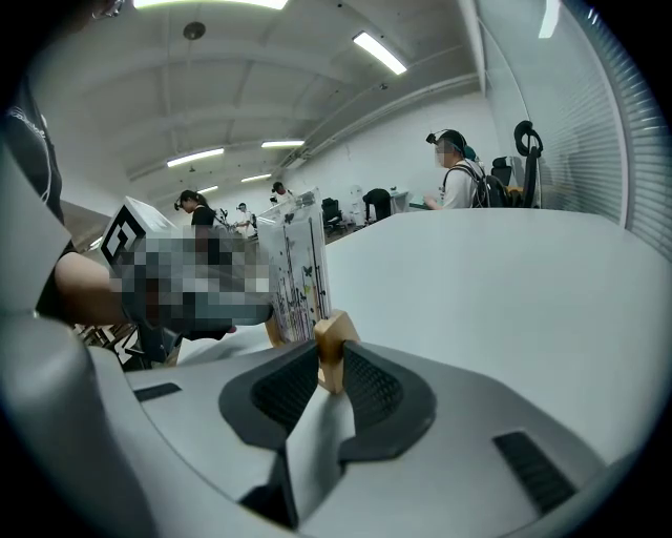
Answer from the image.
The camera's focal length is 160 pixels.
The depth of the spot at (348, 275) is 32.5 centimeters.
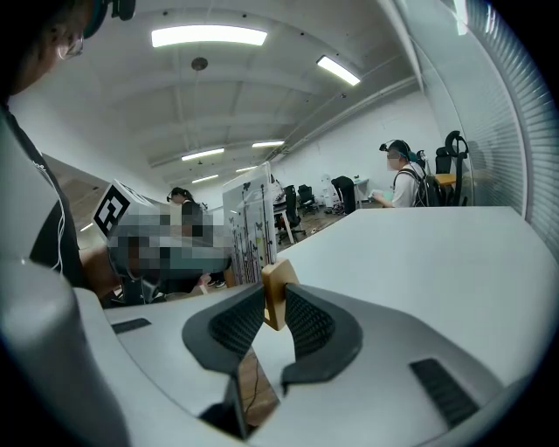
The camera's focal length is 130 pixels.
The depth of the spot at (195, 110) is 246.0 centimeters.
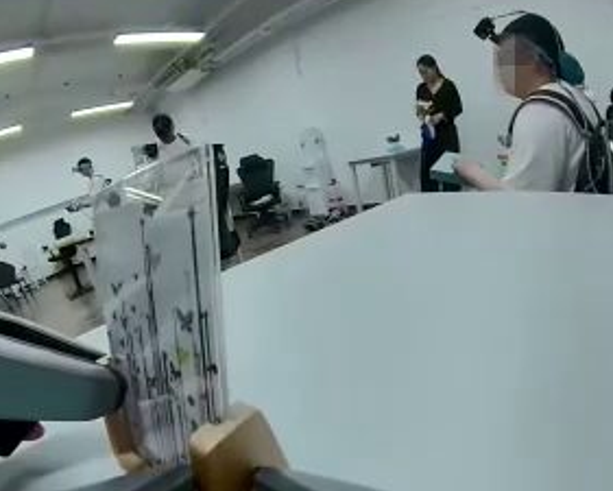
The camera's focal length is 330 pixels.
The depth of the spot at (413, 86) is 395.7 centimeters.
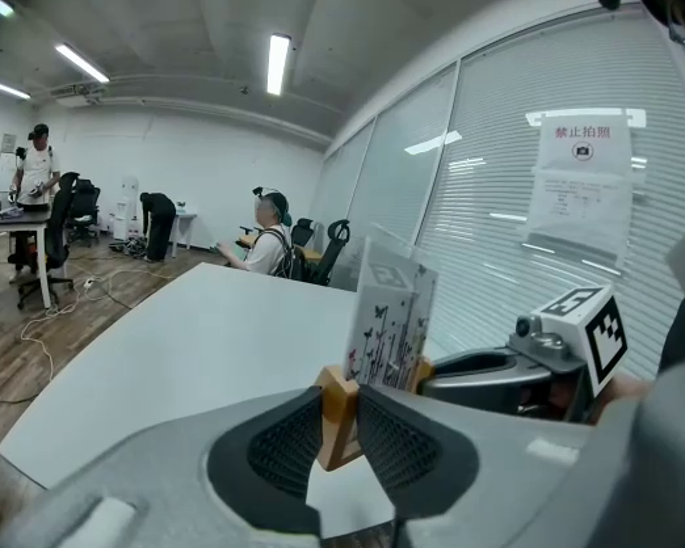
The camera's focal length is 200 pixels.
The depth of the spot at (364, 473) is 20.5 centimeters.
